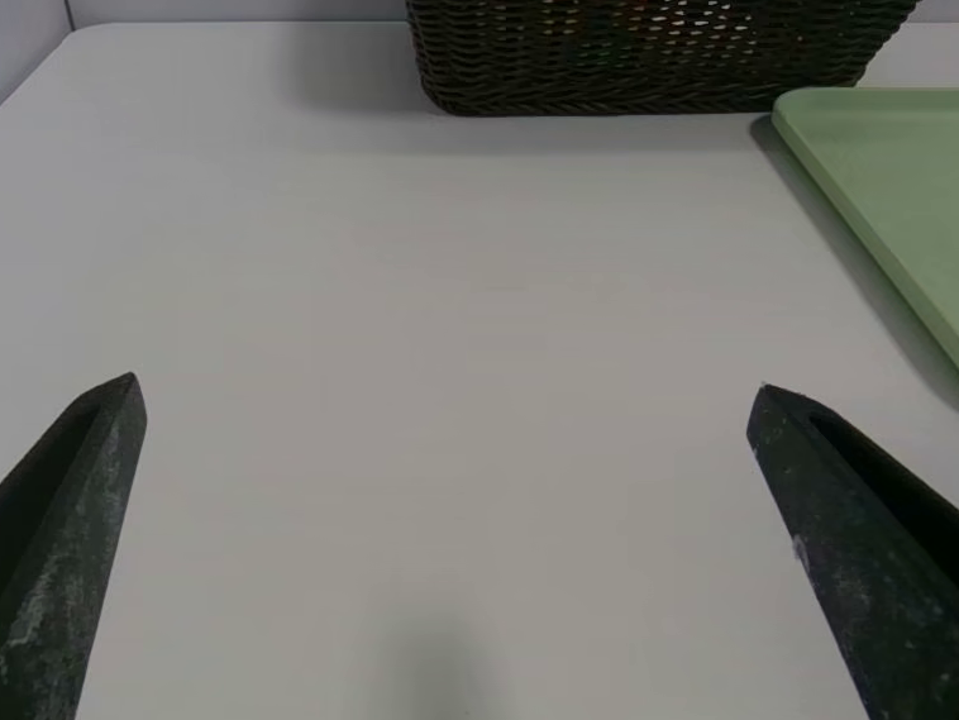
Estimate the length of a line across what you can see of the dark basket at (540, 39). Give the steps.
Physical span ≈ 24.0 cm
Opposite edges: (415, 41), (884, 41)
Span in the image = 884 - 415 = 469 px
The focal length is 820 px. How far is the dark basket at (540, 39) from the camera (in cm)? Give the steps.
Distance = focal length · physical span / span in the image = 820 · 24.0 / 469 = 42.0 cm
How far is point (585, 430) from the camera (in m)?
0.262
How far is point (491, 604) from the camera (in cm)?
21.4
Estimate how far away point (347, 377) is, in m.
0.284
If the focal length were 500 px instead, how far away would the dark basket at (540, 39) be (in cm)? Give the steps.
Distance = focal length · physical span / span in the image = 500 · 24.0 / 469 = 25.6 cm
